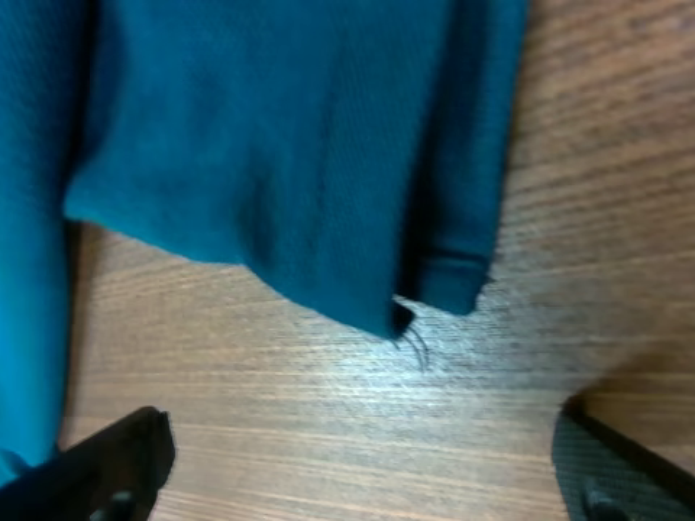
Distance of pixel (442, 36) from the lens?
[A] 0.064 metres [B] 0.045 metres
[A]
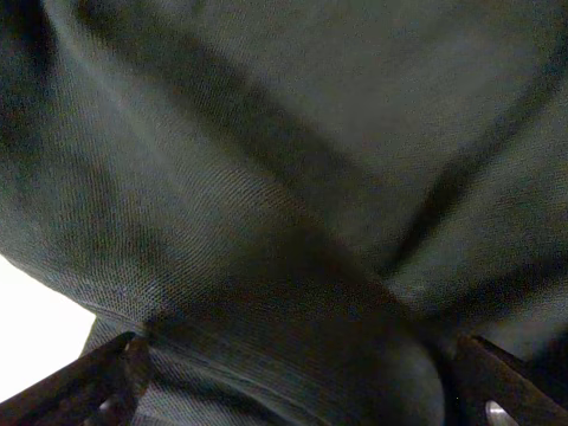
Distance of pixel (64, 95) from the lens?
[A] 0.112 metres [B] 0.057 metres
[A]
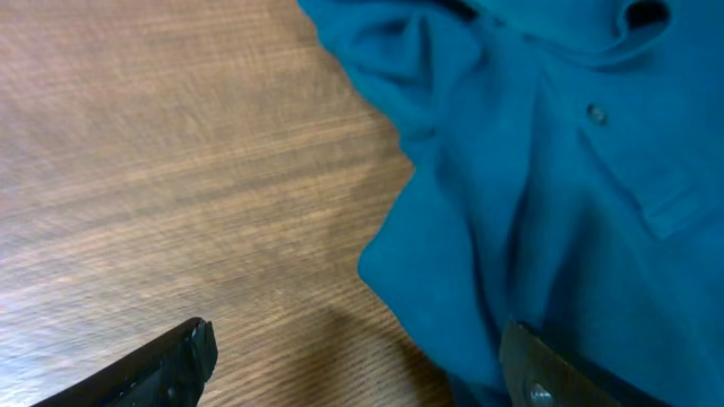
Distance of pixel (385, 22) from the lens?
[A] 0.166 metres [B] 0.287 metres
[A]
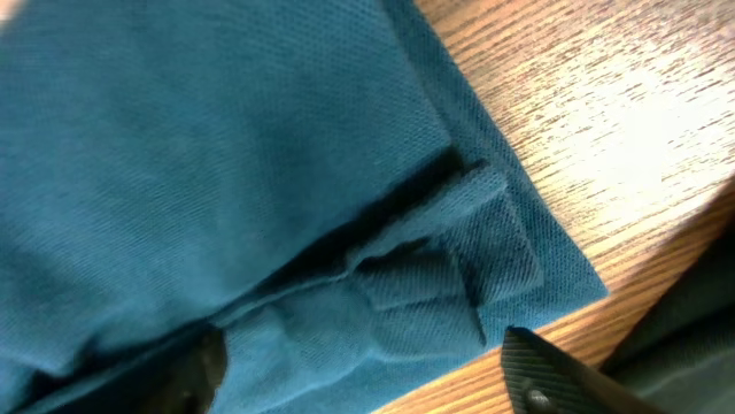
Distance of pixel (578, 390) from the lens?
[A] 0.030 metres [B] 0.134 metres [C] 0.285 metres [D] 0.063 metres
[D]
